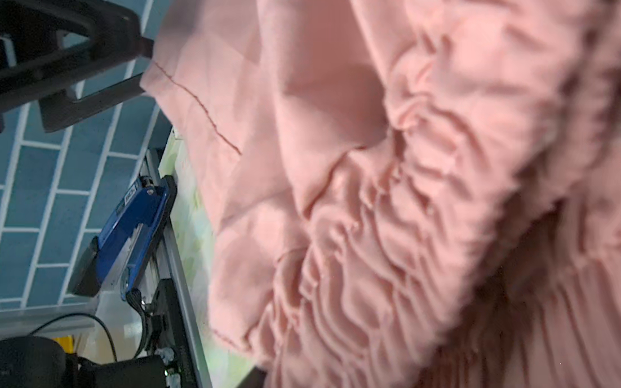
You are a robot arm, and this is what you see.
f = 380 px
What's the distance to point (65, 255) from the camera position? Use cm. 64 cm
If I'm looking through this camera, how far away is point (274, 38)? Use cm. 11 cm
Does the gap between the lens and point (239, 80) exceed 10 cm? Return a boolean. true
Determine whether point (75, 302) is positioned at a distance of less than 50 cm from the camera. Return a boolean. false
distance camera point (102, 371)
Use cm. 35 cm
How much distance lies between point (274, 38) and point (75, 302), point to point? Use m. 0.70 m
